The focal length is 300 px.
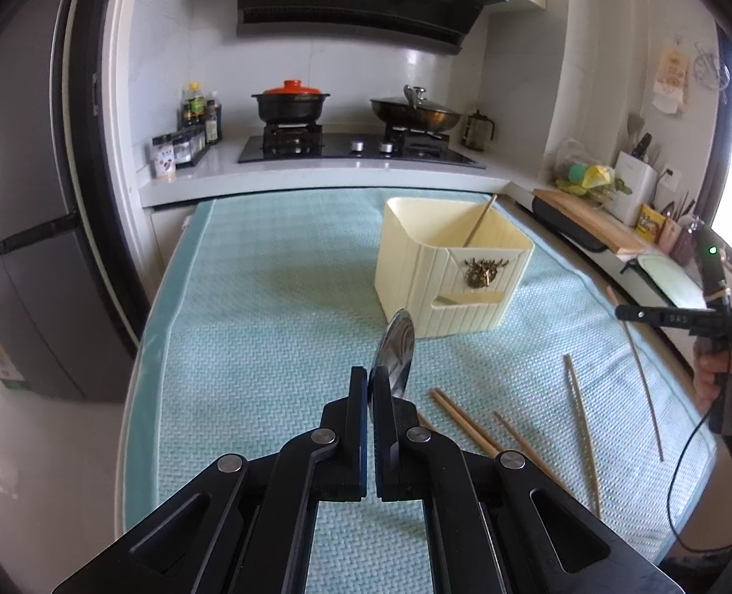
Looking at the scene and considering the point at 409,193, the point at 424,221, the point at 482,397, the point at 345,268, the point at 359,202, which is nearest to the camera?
the point at 482,397

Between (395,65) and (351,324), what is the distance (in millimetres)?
1177

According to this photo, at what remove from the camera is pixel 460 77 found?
1055mm

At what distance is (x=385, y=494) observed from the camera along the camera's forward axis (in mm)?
66

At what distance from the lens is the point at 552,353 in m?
0.34

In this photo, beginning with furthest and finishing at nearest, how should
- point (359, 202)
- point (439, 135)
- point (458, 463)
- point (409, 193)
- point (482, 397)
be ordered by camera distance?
point (439, 135)
point (409, 193)
point (359, 202)
point (482, 397)
point (458, 463)

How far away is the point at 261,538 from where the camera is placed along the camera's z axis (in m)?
0.04

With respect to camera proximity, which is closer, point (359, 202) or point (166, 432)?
point (166, 432)

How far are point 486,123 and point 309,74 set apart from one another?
30.16 inches

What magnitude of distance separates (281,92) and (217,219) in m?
0.46

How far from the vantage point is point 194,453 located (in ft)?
0.69

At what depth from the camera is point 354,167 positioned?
679 mm

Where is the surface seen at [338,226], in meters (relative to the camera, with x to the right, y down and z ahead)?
(-0.050, -0.130, 0.546)

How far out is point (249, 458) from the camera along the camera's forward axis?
21.9 centimetres

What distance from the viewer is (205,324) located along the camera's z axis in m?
0.33

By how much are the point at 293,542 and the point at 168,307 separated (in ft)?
1.29

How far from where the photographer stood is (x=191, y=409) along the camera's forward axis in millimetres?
245

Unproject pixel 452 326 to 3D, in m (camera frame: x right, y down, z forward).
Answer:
(0.102, 0.035, 0.347)

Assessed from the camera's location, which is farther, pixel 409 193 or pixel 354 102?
pixel 354 102

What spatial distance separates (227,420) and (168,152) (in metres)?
0.67

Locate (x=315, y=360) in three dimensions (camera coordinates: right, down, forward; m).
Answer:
(-0.053, 0.067, 0.314)

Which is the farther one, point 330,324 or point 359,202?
point 359,202

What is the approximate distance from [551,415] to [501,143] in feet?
3.84
